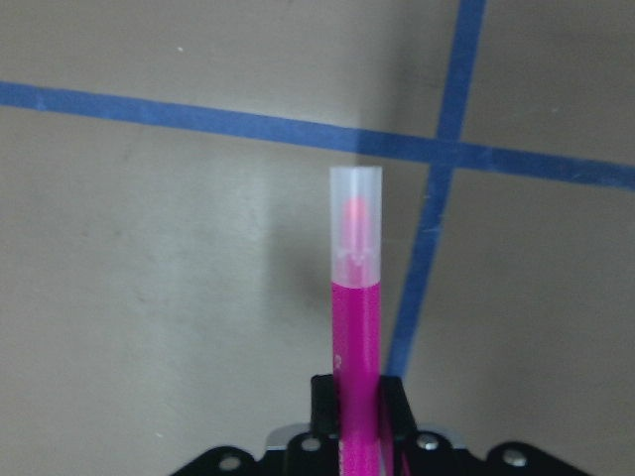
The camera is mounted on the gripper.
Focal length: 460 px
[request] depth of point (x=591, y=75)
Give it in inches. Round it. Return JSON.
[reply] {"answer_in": 7}
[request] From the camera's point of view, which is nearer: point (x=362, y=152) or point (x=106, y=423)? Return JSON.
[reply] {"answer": "point (x=362, y=152)"}
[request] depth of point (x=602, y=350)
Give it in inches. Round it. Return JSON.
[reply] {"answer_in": 8}
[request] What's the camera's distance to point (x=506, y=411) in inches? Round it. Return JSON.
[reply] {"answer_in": 8}
